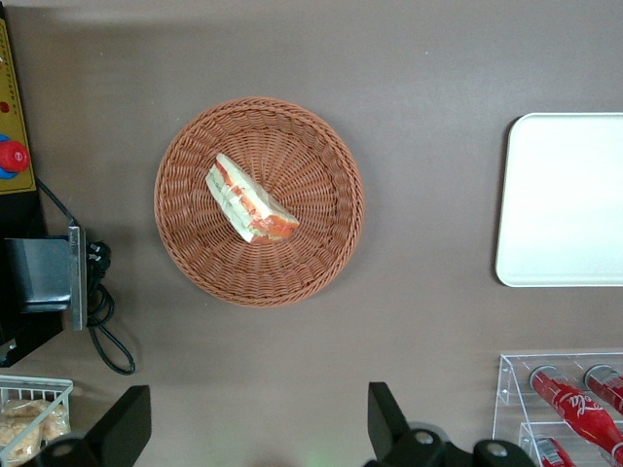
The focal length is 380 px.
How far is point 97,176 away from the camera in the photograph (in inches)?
22.52

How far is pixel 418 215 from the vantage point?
585 millimetres

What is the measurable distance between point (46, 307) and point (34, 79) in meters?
0.331

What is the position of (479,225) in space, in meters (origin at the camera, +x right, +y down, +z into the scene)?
(0.258, -0.021, 0.588)

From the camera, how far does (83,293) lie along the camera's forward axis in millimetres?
536

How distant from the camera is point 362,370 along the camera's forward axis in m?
0.643

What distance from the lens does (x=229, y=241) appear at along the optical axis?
580mm

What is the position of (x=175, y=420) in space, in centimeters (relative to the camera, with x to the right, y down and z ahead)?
(-24.6, 32.3, 66.5)

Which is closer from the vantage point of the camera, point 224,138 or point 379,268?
point 224,138

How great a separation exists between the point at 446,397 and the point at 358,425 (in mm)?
161

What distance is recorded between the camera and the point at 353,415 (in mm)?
662

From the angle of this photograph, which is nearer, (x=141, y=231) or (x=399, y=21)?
(x=399, y=21)

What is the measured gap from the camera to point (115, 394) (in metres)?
0.656

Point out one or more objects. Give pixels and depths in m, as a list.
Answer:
- round reddish-brown wicker basket (322, 146): 0.526 m
- flat cream rectangular plastic tray (565, 195): 0.574 m
- triangular white-bread sandwich (249, 200): 0.467 m

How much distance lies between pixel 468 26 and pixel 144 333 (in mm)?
685

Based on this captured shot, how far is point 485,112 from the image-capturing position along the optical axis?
55.1 cm

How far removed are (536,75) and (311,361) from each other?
0.558 meters
